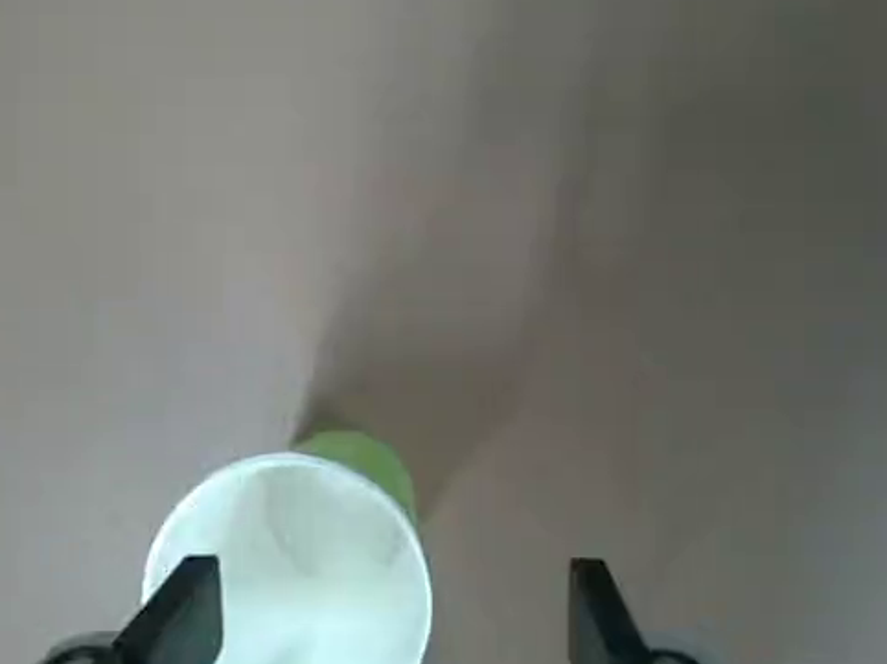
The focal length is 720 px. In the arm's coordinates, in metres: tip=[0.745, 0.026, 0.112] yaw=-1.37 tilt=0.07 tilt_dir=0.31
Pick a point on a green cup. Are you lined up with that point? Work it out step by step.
Green cup: at (297, 596)
Going straight down, the gripper lands at: (404, 547)
Offset right in the picture ~ -0.037 m
Offset up in the picture ~ -0.031 m
Picture right, in the arm's axes = (cos(yaw), sin(yaw)) = (cos(-1.37), sin(-1.37)) = (0.199, -0.980)
Picture up, in the arm's axes = (-sin(yaw), cos(yaw)) = (0.980, 0.199)
Move = offset right * picture right + offset up * picture up = -0.037 * (0.199, -0.980) + (-0.031) * (0.980, 0.199) = (-0.038, 0.030) m
Goal = tip + move = (0.745, 0.026) + (-0.038, 0.030) = (0.707, 0.056) m
Length of the move = sqrt((-0.038)**2 + 0.030**2) = 0.048 m
Lined up (within 0.02 m)? 0.048 >= 0.02, so no
